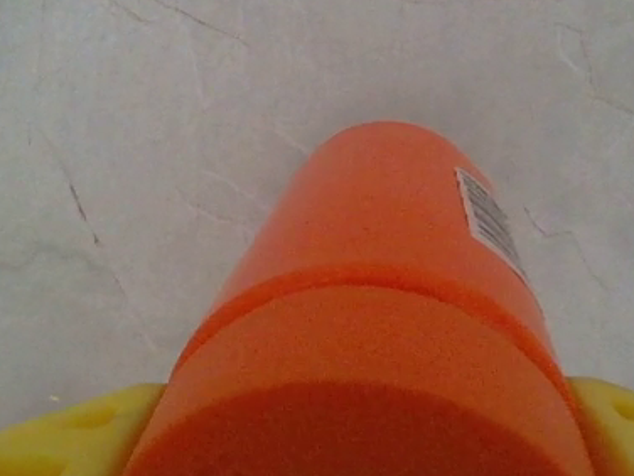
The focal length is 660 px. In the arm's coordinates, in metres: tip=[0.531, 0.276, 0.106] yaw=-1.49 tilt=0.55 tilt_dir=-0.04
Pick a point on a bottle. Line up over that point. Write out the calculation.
Bottle: at (386, 252)
Where the gripper would land: (338, 419)
Offset right in the picture ≈ 0.005 m
Offset up in the picture ≈ 0.024 m
Picture right, in the arm's axes = (cos(yaw), sin(yaw)) = (cos(-1.49), sin(-1.49)) = (0.081, -0.997)
Picture up, in the arm's axes = (-sin(yaw), cos(yaw)) = (0.997, 0.081)
Move = offset right · picture right + offset up · picture up = 0.005 · (0.081, -0.997) + 0.024 · (0.997, 0.081) = (0.024, -0.003) m
Target = tip + move = (0.531, 0.276) + (0.024, -0.003) = (0.555, 0.273) m
Length of the move = √(0.024² + (-0.003)²) = 0.024 m
Already lined up (within 0.02 m)? 0.024 ≥ 0.02, so no
